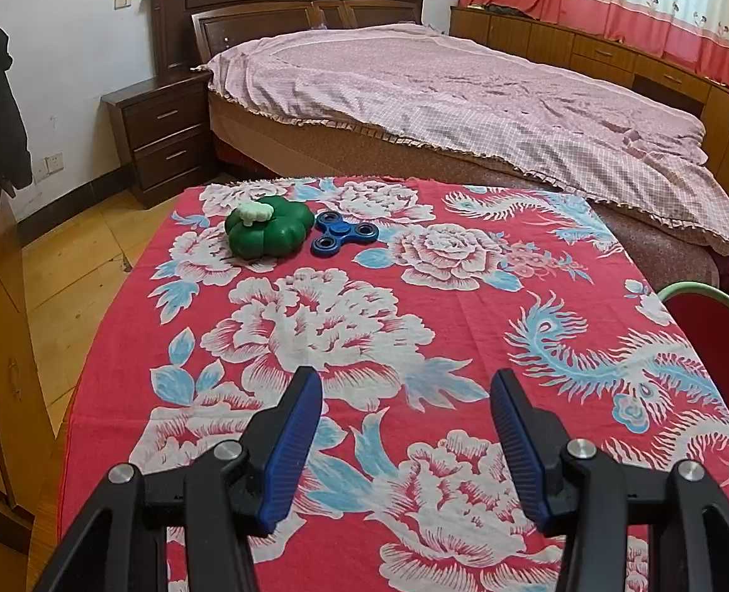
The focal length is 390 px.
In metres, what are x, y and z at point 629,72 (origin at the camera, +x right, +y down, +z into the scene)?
(1.915, -1.656, 1.999)

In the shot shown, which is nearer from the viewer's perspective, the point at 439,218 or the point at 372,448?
the point at 372,448

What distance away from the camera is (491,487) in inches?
8.30

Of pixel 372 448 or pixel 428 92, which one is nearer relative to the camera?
pixel 372 448

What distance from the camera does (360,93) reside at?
3.476 ft

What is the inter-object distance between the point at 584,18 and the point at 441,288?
3.344 metres

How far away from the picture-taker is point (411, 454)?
0.759 feet

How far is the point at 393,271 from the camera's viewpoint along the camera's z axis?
1.182 ft

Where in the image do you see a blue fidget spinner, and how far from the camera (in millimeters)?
(344, 232), 391 millimeters

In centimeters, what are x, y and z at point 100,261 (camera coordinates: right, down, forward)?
(-104.1, -11.9, 125.6)

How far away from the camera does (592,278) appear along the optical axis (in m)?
0.354

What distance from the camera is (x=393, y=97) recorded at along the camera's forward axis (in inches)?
40.04

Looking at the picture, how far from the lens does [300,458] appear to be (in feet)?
0.316

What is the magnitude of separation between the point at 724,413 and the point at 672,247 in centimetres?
52.2

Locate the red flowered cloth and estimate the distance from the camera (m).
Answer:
(415, 338), 0.302 m

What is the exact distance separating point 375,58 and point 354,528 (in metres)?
1.776

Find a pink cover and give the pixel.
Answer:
(477, 98)

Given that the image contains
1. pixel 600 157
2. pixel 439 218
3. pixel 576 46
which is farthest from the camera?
pixel 576 46

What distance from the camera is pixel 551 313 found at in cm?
31.9

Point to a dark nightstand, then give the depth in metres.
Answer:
(160,137), 1.379 metres

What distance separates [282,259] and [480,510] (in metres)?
0.282
